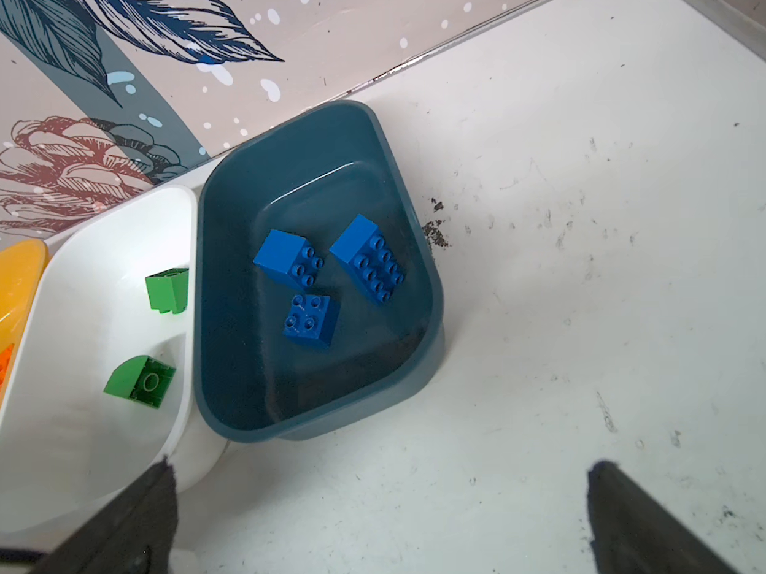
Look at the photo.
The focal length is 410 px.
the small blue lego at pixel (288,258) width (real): 4.9 centimetres.
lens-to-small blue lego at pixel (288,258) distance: 32.7 centimetres.
